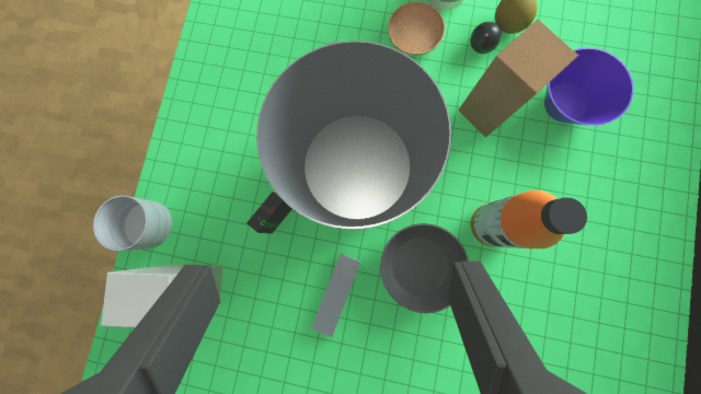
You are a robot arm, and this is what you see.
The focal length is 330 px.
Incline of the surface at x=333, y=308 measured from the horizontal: 0°
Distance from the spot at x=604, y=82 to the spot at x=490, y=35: 6.1 in
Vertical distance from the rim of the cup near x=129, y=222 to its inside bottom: 2.0 in
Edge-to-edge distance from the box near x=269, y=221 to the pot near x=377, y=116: 0.5 in
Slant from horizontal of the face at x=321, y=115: 77°
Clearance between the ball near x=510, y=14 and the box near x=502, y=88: 2.6 in
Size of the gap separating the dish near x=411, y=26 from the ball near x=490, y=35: 1.4 in
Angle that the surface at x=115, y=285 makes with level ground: 0°
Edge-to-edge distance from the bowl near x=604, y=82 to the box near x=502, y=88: 0.6 in
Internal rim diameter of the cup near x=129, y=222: 2.5 in
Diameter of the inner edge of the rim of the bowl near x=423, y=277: 3.9 in
